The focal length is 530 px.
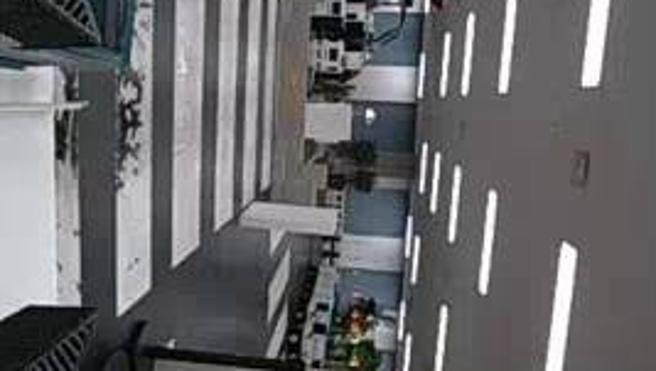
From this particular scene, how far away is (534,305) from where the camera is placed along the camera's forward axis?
15.746ft

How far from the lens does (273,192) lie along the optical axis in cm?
676.6

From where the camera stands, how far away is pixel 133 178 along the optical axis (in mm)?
2568

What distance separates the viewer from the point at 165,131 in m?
2.951

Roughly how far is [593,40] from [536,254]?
1.889 meters

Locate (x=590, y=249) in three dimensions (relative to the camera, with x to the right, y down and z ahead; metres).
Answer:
(1.773, 0.432, 3.759)

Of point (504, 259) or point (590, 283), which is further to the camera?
point (504, 259)

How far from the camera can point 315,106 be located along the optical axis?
8.723 metres

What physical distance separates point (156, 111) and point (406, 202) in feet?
38.317

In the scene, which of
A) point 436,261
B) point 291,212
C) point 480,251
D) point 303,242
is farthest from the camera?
point 303,242

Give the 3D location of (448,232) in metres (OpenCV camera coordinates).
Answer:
(1.956, 0.765, 8.964)

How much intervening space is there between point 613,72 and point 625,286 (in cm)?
138.4

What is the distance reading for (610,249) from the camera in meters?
3.475

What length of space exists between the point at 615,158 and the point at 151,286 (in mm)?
2952

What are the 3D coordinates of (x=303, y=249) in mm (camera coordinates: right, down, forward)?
(-536, 1337, 11217)

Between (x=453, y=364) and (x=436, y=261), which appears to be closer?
(x=453, y=364)

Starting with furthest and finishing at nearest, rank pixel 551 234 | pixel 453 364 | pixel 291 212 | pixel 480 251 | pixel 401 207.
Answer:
1. pixel 401 207
2. pixel 453 364
3. pixel 480 251
4. pixel 291 212
5. pixel 551 234

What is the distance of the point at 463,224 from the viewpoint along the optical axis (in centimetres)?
796.8

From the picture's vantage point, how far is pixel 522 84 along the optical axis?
18.536ft

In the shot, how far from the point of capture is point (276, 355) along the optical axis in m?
8.277

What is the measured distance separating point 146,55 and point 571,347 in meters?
3.491

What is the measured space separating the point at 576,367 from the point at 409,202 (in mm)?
10198

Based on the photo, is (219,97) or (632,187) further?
(219,97)
